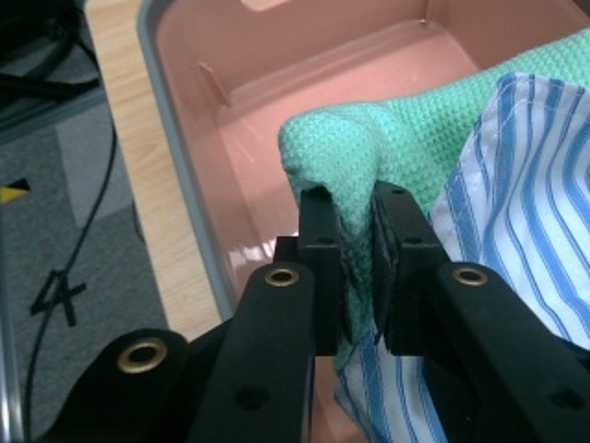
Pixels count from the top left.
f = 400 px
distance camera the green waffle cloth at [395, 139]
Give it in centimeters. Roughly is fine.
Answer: Looks like 11 centimeters.
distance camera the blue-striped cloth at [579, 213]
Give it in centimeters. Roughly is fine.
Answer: Looks like 12 centimeters.
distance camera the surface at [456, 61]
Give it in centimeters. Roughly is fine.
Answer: Looks like 26 centimeters.
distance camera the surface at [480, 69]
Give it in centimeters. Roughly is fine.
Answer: Looks like 25 centimeters.
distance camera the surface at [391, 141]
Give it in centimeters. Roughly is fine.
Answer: Looks like 11 centimeters.
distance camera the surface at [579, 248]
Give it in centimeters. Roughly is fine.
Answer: Looks like 12 centimeters.
